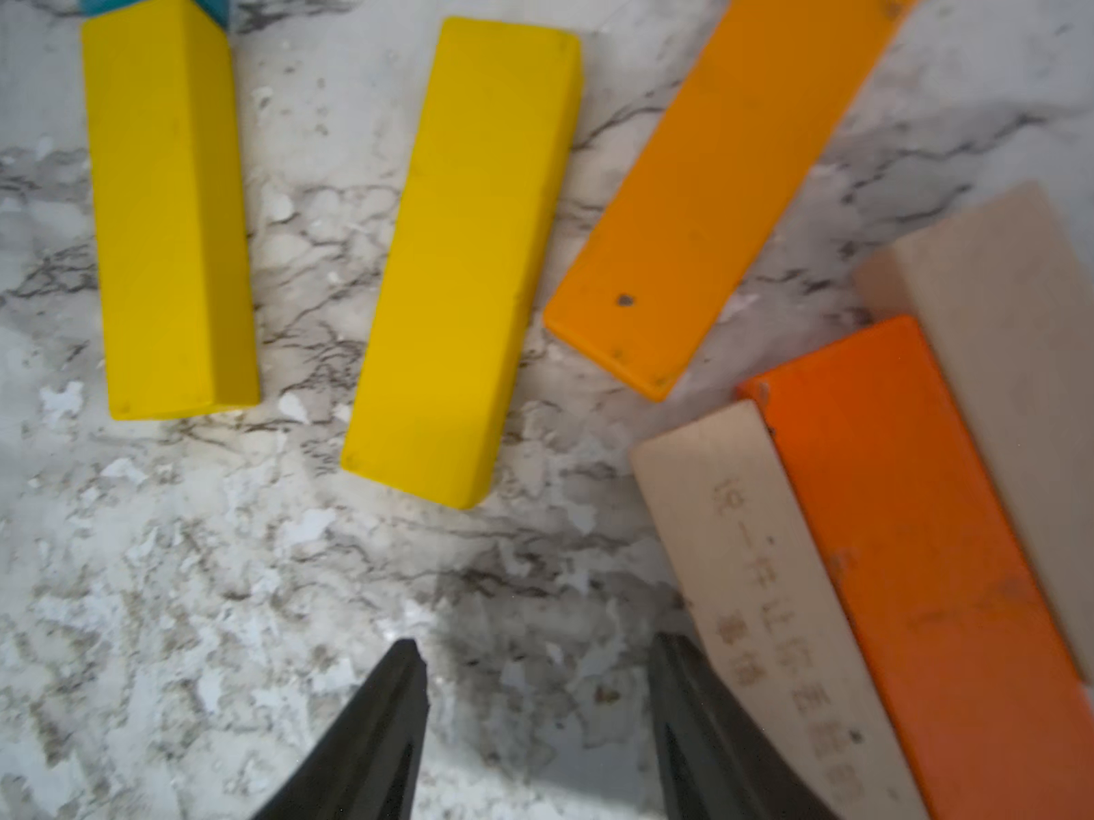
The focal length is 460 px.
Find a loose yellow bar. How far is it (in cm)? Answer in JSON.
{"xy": [464, 262], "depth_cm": 9.6}
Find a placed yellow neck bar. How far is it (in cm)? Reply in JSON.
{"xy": [166, 214], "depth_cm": 10.6}
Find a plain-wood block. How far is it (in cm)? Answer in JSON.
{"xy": [762, 603], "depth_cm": 8.2}
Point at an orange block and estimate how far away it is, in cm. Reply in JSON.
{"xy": [934, 567], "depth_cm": 7.8}
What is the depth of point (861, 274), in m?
0.09
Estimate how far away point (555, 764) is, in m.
0.10
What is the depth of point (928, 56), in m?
0.09
